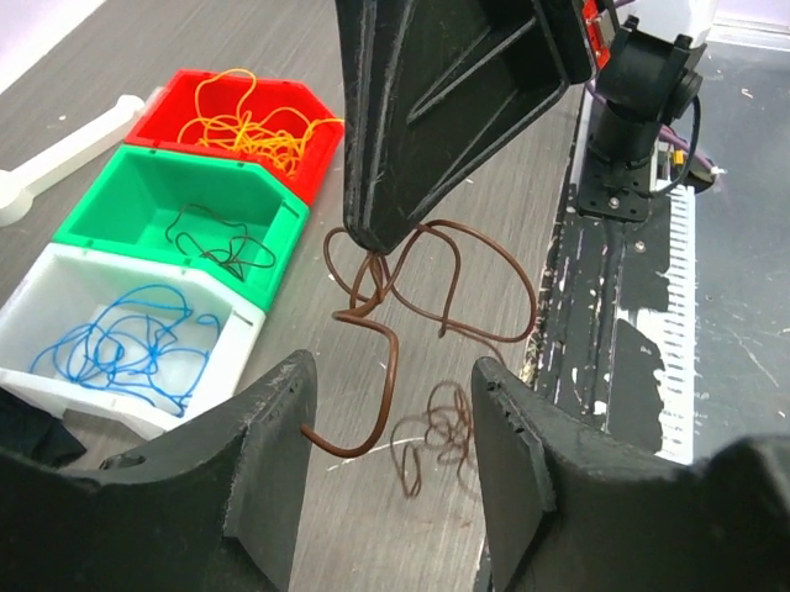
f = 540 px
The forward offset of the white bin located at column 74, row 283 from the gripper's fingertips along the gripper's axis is 0.218 meters.
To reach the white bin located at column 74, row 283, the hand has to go left.
